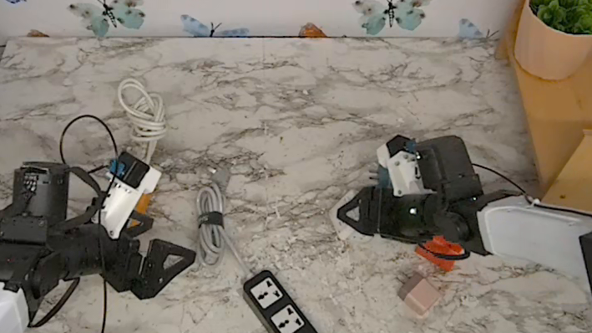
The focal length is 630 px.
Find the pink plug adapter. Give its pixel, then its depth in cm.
(422, 298), 89.9 cm
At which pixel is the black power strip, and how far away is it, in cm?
(289, 329), 86.0 cm
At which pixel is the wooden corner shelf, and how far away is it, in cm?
(583, 163), 87.0 cm
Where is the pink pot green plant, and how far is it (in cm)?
(562, 23), 101.5 cm
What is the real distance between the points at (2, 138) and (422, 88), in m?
0.77
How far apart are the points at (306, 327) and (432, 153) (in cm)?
29.6
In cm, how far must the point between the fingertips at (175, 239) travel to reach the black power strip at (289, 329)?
20.9
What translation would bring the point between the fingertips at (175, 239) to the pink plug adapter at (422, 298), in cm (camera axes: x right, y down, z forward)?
33.9, 10.4, 10.2
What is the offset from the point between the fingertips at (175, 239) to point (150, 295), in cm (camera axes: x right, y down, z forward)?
-1.7, 4.4, -9.3
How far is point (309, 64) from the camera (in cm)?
121.7
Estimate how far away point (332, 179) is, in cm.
104.7
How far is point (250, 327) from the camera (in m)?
0.89
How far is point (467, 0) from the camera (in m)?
1.17
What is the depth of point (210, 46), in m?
1.25
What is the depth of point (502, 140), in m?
1.10
